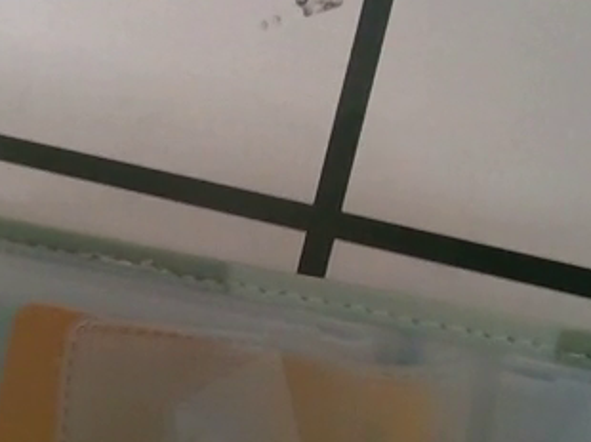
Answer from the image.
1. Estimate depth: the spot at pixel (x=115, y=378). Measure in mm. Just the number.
93
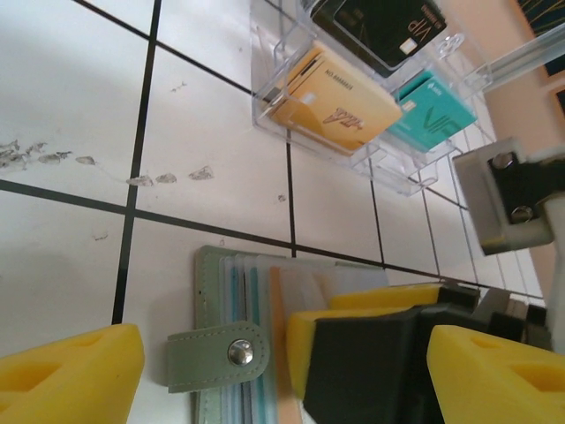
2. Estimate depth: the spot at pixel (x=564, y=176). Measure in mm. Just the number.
112
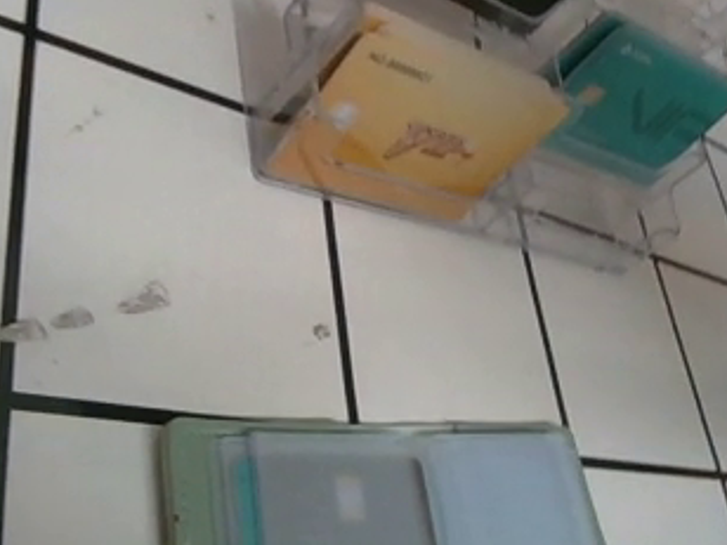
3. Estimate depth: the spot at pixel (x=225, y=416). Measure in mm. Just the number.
238
